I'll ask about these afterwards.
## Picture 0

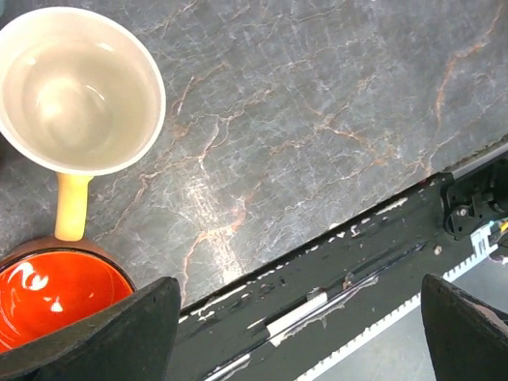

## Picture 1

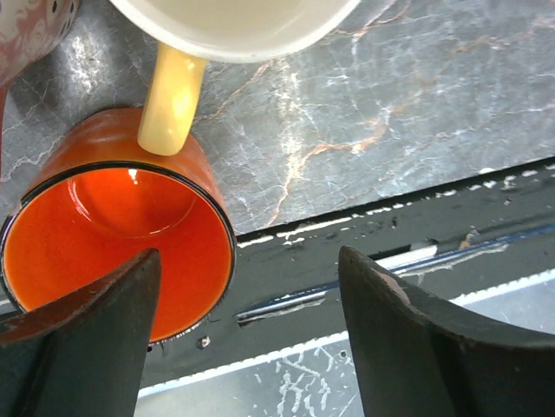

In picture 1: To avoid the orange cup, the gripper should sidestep right.
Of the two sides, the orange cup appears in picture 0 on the left.
